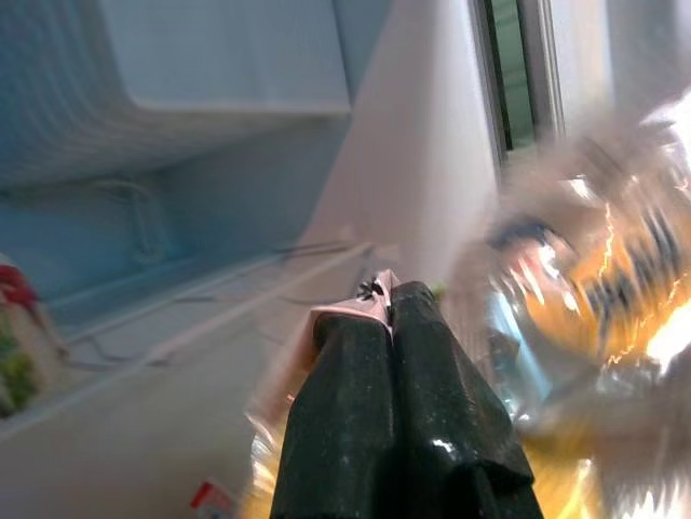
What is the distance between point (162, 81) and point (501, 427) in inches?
7.06

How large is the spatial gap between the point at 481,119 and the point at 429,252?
0.321 ft

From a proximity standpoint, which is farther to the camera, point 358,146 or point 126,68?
point 358,146

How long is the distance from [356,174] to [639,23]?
0.614 feet

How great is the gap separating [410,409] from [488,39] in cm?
26.4

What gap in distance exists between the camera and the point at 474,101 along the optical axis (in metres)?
0.274

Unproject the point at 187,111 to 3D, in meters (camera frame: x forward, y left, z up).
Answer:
(0.189, 0.071, 0.064)

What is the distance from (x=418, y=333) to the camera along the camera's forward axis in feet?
0.246

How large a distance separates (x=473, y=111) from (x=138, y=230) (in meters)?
0.324

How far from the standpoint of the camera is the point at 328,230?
357 millimetres

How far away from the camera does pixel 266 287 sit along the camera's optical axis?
1.105ft

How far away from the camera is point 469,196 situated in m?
0.294

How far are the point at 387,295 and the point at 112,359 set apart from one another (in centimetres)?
19.1

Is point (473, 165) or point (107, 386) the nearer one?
point (107, 386)

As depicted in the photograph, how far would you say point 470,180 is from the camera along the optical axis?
0.290 meters

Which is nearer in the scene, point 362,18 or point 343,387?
point 343,387

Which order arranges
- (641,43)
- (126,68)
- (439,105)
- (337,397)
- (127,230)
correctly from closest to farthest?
(337,397) < (126,68) < (641,43) < (439,105) < (127,230)

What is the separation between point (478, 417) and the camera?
0.197 feet

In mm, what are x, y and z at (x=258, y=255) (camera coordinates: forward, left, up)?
(400, 84, 4)

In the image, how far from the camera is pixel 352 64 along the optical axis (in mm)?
303

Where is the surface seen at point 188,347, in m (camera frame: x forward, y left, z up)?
(0.242, 0.090, -0.049)

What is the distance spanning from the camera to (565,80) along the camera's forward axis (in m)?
0.247

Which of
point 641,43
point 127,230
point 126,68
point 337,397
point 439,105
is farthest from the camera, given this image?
point 127,230
